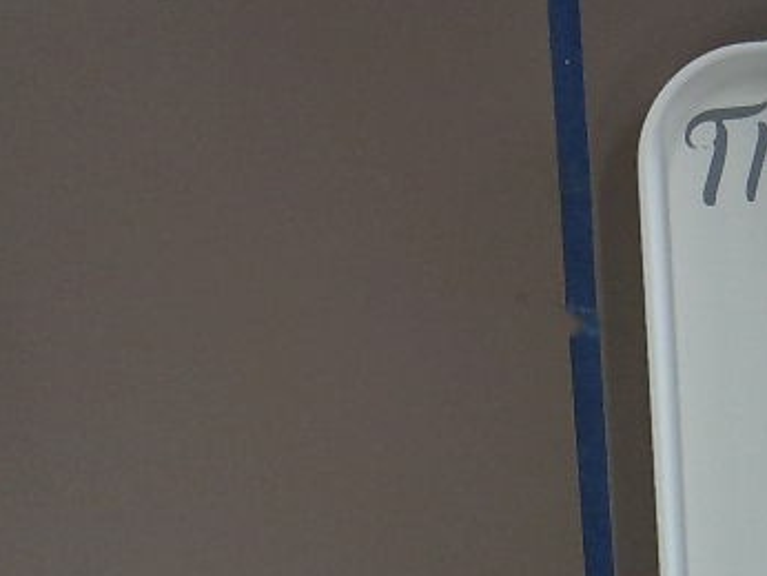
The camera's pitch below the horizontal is 85 degrees.
